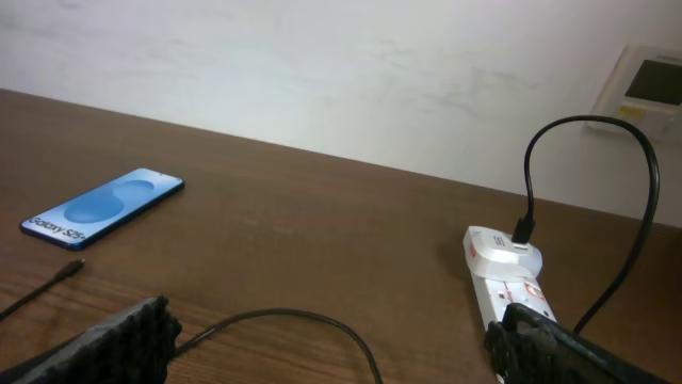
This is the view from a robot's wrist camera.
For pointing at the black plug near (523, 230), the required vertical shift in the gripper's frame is down.
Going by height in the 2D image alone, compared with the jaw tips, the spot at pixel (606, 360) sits lower.
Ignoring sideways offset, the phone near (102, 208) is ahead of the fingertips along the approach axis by 266 mm.
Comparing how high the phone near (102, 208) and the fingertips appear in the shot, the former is higher.
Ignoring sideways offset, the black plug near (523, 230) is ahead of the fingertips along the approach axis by 235 mm.
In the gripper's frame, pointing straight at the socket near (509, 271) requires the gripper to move down.
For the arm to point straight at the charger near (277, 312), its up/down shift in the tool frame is 154 mm down.
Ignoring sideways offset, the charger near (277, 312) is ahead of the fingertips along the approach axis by 163 mm.
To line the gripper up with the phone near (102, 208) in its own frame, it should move 264 mm to the left and 105 mm down.
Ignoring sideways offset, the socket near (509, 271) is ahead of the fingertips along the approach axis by 211 mm.
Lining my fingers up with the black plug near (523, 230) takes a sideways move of 190 mm to the right.
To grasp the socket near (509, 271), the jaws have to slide right.
